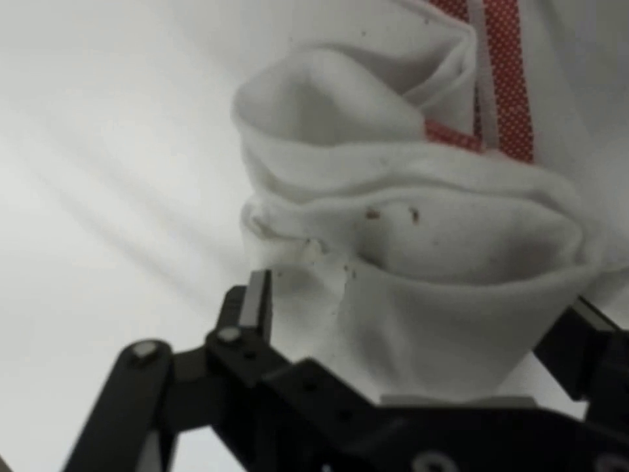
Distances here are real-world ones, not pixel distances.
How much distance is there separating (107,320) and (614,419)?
193mm

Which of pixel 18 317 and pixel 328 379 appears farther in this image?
pixel 18 317

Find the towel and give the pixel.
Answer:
(467, 240)

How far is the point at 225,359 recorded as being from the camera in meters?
0.107

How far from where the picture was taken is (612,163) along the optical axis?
0.554 feet

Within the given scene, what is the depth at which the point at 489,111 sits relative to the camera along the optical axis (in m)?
0.159

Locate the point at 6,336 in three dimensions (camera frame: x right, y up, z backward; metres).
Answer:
(-0.145, -0.047, -0.223)

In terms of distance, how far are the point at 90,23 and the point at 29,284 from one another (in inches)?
4.54

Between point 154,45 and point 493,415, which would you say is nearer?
point 493,415

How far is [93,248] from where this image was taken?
7.88 inches

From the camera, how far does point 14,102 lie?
18.1cm

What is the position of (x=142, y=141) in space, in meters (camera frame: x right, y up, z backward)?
(-0.066, 0.036, -0.182)

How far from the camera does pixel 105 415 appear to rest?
88 millimetres

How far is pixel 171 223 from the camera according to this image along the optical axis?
0.193m

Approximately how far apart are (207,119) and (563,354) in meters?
0.139

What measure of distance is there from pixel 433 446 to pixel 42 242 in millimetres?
186

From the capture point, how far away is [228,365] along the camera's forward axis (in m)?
0.105

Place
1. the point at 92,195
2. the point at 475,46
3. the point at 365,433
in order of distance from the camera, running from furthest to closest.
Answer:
the point at 92,195, the point at 475,46, the point at 365,433
